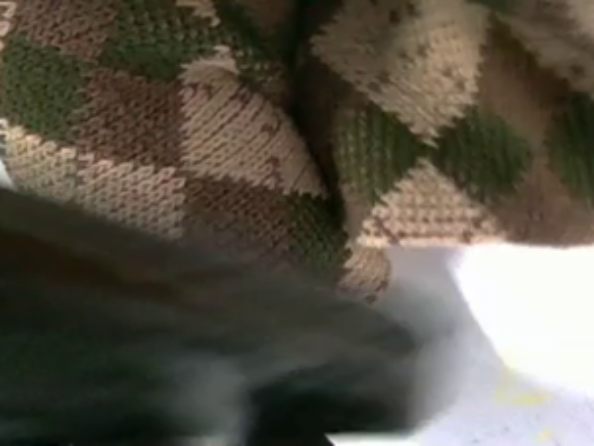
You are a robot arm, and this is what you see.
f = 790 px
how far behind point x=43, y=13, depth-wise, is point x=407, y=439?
That's about 4.9 cm.
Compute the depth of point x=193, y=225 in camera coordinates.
The camera is 11.0 cm from point x=193, y=225.
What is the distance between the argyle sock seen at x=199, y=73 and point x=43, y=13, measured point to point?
Roughly 2.2 cm.
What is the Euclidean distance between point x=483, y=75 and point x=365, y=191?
Around 2.1 cm.
